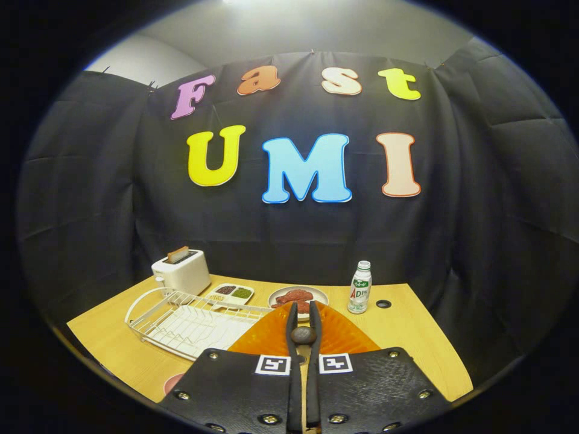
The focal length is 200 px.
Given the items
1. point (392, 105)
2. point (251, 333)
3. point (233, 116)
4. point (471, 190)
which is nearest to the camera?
point (251, 333)

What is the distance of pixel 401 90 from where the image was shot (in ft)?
2.02

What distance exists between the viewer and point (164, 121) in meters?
0.83

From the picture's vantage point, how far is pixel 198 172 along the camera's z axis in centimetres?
82.4

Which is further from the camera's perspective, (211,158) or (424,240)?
(211,158)

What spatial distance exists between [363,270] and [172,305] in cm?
64.6

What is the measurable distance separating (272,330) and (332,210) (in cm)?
67.3

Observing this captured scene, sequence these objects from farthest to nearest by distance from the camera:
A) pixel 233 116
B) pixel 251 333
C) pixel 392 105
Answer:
pixel 233 116
pixel 392 105
pixel 251 333

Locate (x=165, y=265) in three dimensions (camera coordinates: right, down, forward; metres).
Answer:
(-0.421, 0.179, 0.552)

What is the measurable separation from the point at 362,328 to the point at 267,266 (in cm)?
48.6

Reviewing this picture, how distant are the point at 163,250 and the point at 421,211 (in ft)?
4.11

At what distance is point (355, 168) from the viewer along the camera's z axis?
702 millimetres

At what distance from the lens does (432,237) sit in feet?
2.21

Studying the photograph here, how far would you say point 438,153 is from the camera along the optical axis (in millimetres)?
619

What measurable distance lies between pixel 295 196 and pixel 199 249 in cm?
53.3

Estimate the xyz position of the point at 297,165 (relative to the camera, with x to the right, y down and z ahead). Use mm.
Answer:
(29, -230, 745)

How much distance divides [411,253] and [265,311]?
0.63 m

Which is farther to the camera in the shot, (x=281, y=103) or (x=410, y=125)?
(x=281, y=103)

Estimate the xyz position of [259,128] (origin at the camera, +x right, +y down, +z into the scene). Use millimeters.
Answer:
(-136, -436, 762)

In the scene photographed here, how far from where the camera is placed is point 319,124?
712mm

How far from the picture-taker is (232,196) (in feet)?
2.66

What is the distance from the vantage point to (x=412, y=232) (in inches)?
26.73

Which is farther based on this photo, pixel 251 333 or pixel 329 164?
pixel 329 164
